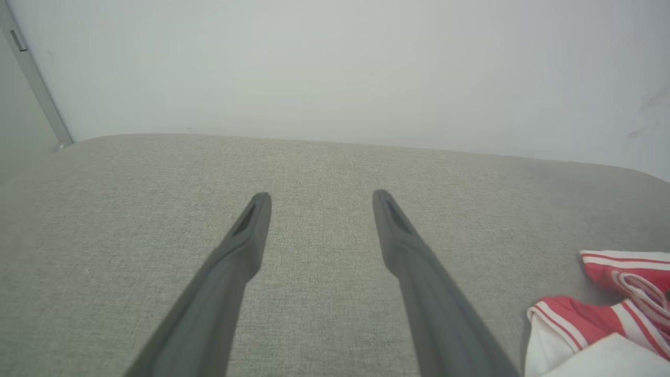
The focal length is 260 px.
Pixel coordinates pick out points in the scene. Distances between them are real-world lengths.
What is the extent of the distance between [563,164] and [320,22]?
499mm

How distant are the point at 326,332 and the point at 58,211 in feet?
0.917

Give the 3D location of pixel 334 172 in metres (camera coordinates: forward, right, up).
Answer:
(0.327, 0.001, 0.012)

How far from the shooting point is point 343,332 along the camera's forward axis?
0.171 metres

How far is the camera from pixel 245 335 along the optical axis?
164 millimetres

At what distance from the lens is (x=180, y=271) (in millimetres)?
195

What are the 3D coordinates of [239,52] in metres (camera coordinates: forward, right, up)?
(0.477, -0.174, 0.243)

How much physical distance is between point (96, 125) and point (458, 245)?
73.4cm

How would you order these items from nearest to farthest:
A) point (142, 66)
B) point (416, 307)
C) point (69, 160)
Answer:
1. point (416, 307)
2. point (69, 160)
3. point (142, 66)

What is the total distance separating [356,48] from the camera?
0.481 m

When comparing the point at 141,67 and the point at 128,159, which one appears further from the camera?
the point at 141,67

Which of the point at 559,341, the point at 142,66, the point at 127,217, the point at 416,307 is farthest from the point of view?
the point at 142,66

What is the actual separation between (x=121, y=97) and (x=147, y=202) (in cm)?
41.1

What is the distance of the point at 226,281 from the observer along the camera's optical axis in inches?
2.64

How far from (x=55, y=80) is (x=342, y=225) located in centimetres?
66.3

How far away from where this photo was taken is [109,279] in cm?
18.5

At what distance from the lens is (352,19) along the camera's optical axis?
45.3cm

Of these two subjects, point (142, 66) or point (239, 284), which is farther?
point (142, 66)

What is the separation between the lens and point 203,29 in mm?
454

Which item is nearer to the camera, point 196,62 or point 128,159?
point 128,159

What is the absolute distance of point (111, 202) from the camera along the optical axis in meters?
0.251

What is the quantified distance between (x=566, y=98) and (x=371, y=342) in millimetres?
698

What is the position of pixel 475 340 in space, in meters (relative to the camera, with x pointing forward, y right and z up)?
(0.052, 0.029, -0.033)
